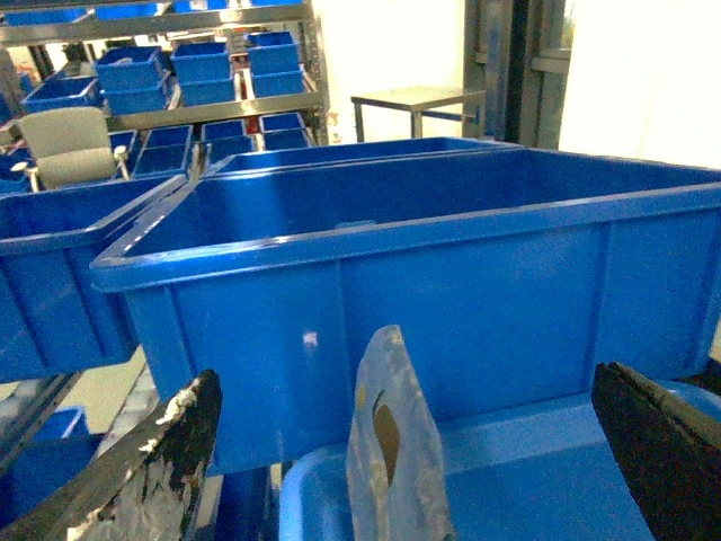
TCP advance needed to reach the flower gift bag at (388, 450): 47 millimetres
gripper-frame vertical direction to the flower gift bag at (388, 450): down
